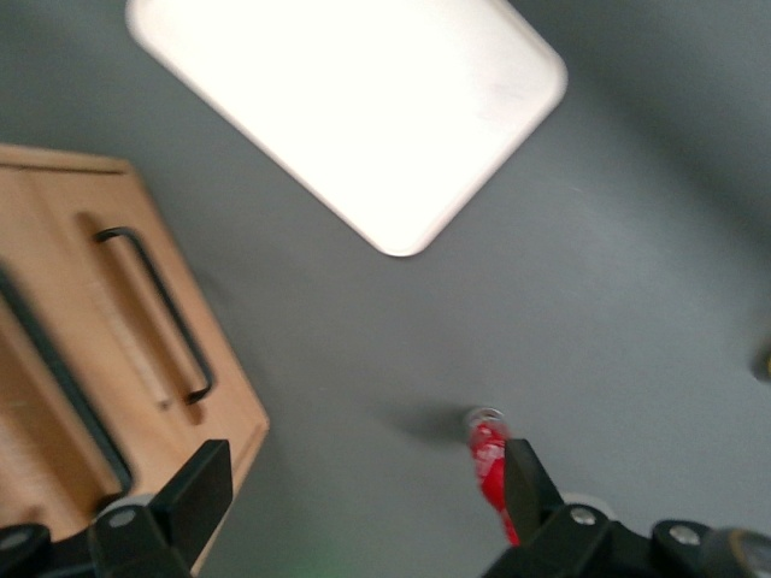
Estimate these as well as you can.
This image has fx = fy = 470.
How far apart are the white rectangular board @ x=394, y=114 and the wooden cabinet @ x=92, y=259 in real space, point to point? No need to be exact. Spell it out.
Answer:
thirty-two centimetres
